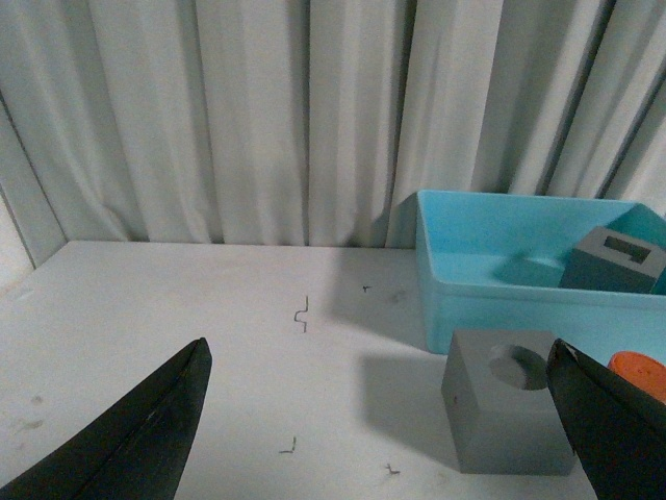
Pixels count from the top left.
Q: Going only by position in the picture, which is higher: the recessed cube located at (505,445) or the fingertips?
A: The fingertips.
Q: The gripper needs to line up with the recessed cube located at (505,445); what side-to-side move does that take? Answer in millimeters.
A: 126 millimeters right.
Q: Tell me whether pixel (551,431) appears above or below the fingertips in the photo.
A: Below.
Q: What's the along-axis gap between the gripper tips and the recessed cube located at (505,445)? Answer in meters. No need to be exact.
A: 0.13 meters.
